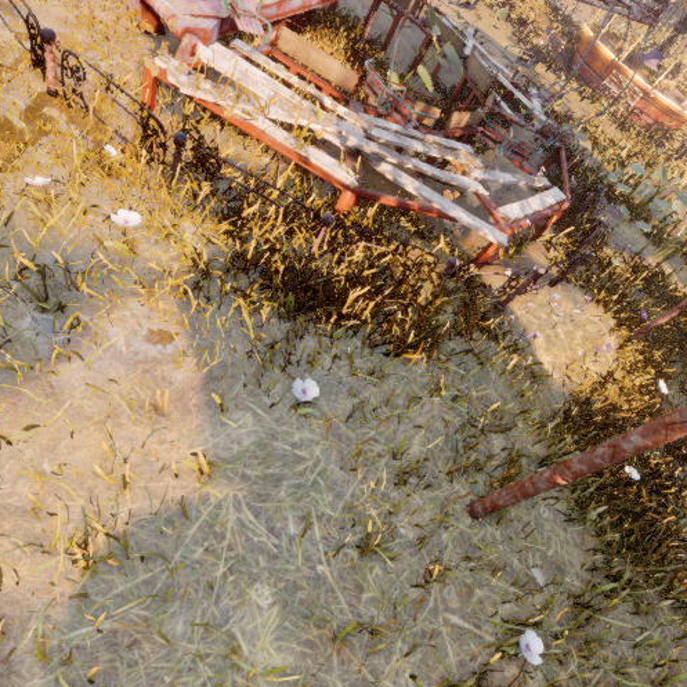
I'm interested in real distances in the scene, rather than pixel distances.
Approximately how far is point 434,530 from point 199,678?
2186 mm

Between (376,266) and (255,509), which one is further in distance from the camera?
(376,266)

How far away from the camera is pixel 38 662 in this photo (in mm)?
2651

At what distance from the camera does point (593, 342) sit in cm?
870

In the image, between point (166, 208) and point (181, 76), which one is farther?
point (181, 76)

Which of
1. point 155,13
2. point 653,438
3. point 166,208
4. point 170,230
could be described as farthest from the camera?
point 155,13

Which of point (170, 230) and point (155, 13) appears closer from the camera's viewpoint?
point (170, 230)

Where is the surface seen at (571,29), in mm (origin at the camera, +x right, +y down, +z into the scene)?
(13724, -18790, 27343)

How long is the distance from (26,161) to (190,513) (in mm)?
4383

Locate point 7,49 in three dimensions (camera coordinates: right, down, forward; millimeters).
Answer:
(-4476, -3908, 6114)

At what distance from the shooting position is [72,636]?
9.08ft

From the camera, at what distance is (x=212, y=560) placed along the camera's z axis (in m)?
3.25

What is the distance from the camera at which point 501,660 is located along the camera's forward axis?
331 cm

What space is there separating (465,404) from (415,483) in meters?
1.35

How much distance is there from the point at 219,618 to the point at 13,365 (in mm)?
2649

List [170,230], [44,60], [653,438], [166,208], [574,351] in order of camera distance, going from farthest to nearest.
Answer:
[574,351] > [44,60] > [166,208] > [170,230] > [653,438]

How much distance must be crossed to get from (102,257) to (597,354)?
28.0ft

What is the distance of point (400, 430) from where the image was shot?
4.55 m

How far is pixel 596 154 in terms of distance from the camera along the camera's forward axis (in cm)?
1639

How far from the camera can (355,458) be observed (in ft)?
13.2

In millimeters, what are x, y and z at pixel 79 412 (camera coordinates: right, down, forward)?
(-2171, 576, 3634)

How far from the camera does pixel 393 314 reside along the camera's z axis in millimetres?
5430

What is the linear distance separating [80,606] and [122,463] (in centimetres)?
96
